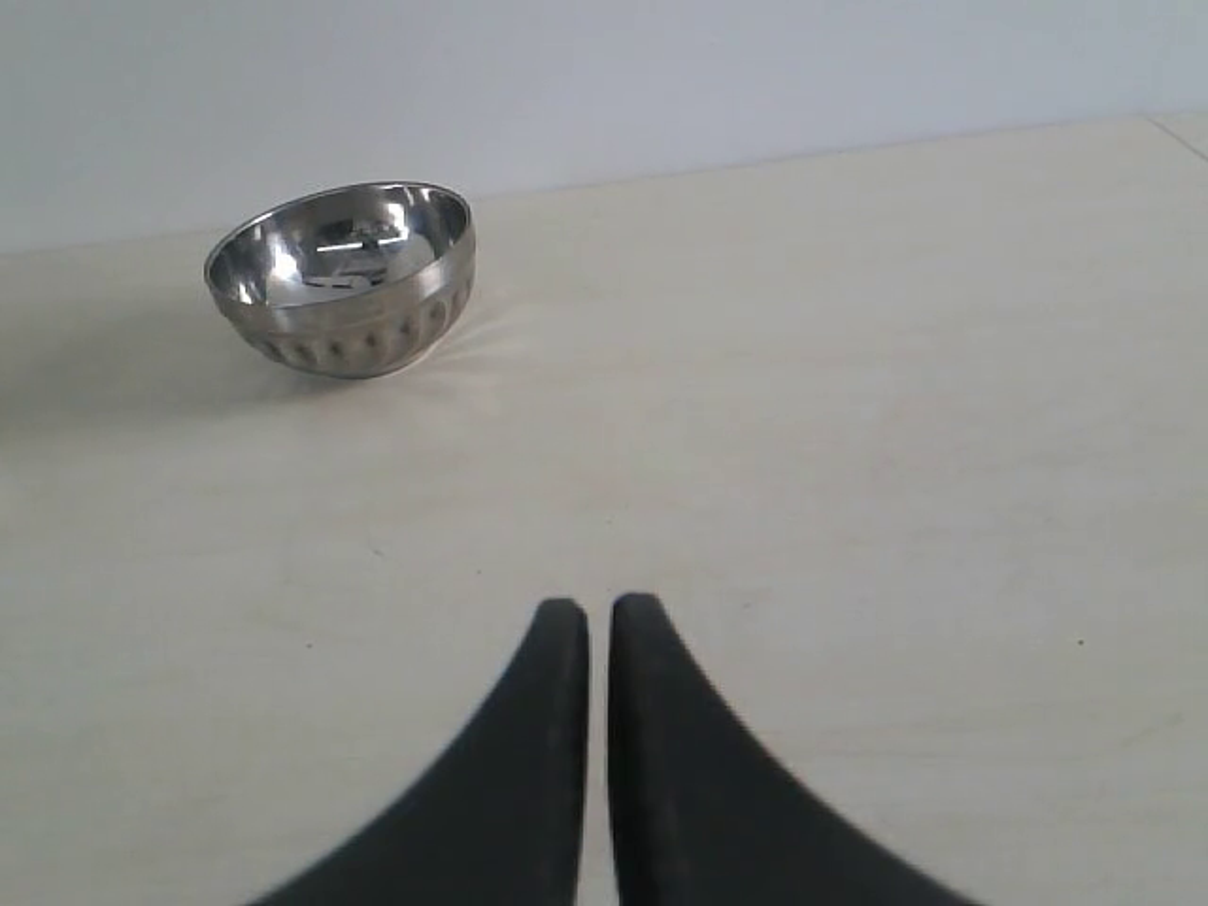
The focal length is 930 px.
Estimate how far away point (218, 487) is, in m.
0.435
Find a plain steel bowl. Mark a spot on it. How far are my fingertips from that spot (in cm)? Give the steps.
Where the fingertips would meet: pixel (597, 664), depth ~ 12.0 cm
Plain steel bowl: pixel (333, 302), depth ~ 42.2 cm
Forward = object depth - fingertip depth = 42.2 - 12.0 = 30.2 cm
Right of the fingertips ~ -12.1 cm
Down from the fingertips ~ -8.4 cm
Straight-line distance = sqrt(forward**2 + right**2 + down**2) = sqrt(30.2**2 + (-12.1)**2 + (-8.4)**2) = 33.6 cm
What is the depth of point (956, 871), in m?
0.256
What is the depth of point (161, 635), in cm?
36.4
